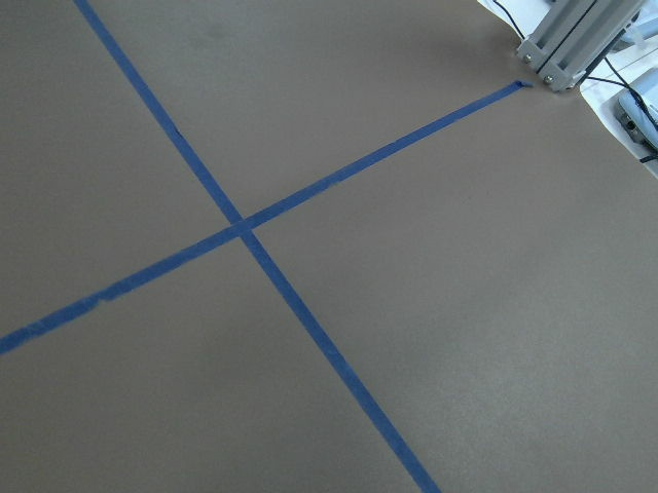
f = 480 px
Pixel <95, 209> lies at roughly 0.32 metres from the camera.
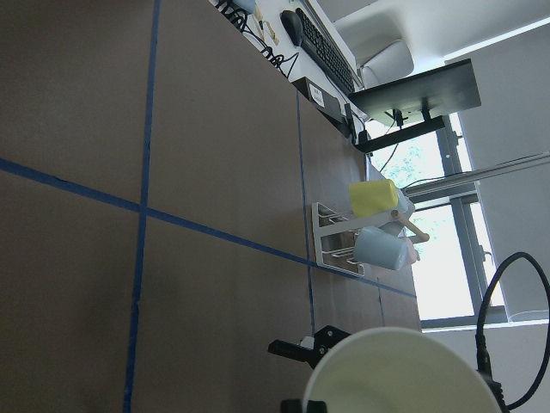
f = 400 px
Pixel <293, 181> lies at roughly 0.79 metres from the camera.
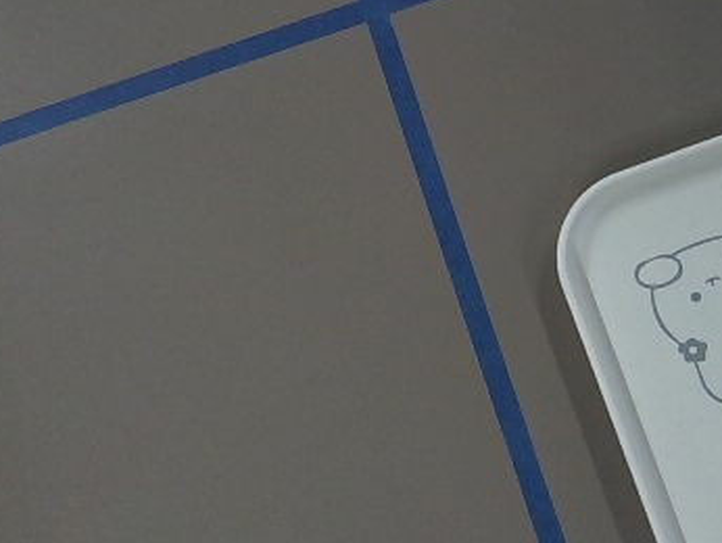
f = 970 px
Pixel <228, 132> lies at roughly 0.40 metres from the camera.
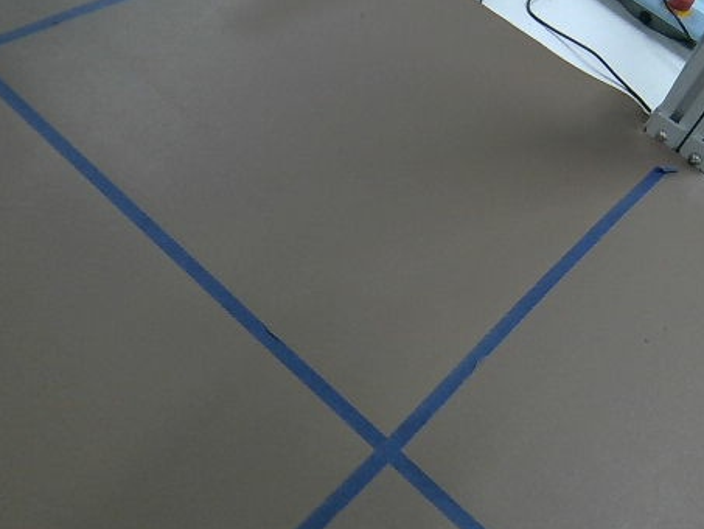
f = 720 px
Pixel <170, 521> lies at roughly 0.34 metres from the camera.
